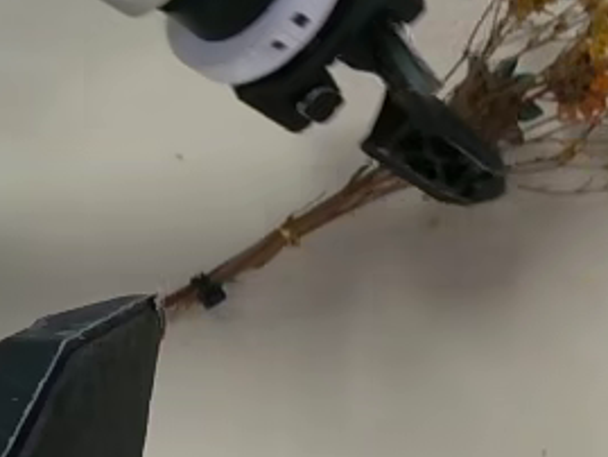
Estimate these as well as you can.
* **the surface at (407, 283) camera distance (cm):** 33
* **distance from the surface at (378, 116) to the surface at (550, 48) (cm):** 15
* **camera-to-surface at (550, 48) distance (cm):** 41
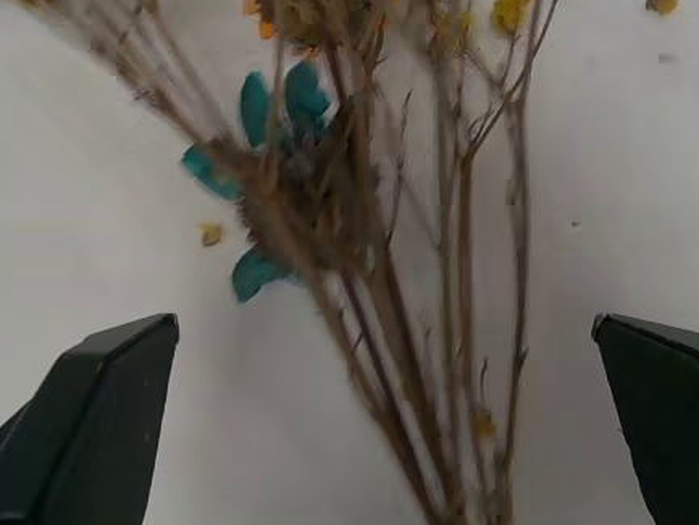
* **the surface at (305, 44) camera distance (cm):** 15
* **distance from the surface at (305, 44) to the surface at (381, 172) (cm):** 3
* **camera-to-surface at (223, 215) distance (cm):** 15
